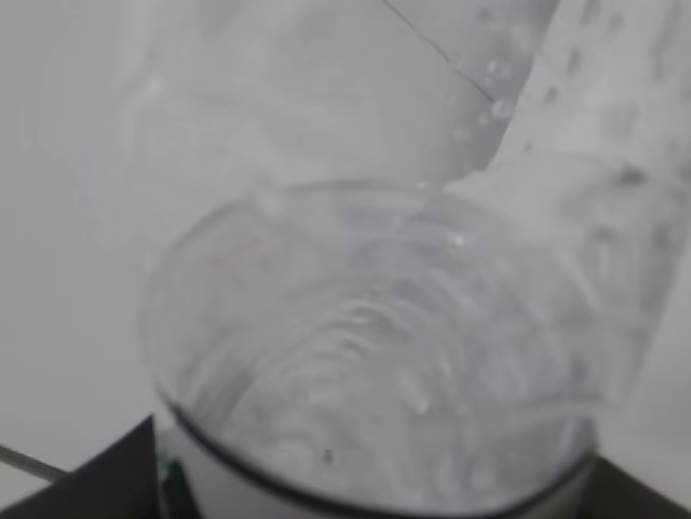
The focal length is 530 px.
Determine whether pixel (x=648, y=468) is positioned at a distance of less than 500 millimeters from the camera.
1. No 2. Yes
2
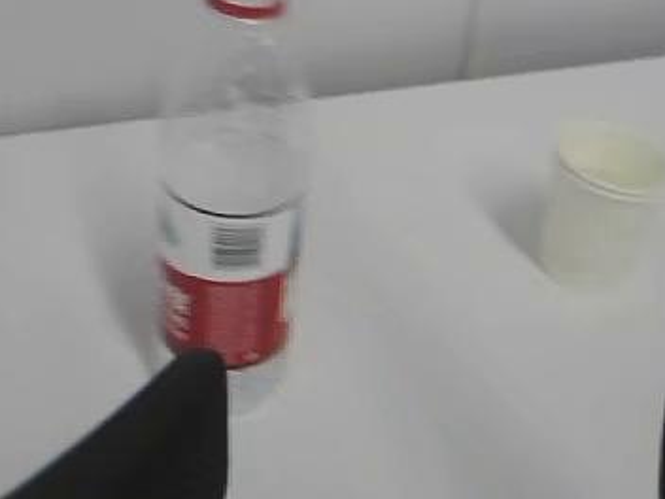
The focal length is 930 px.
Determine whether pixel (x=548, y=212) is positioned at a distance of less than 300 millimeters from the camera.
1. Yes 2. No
2
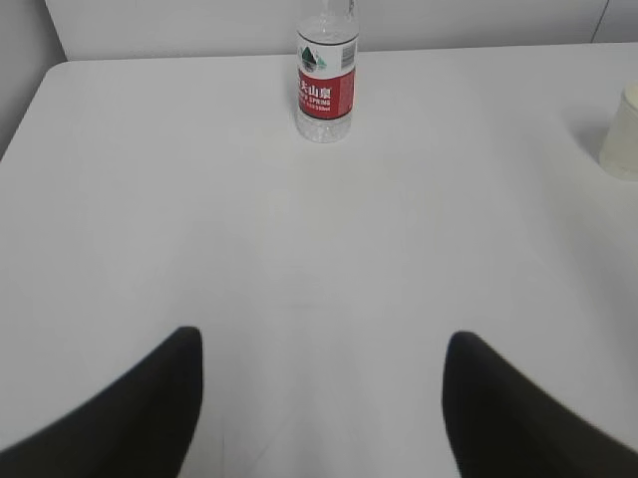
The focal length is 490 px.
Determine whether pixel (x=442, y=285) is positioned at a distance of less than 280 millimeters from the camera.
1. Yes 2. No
2
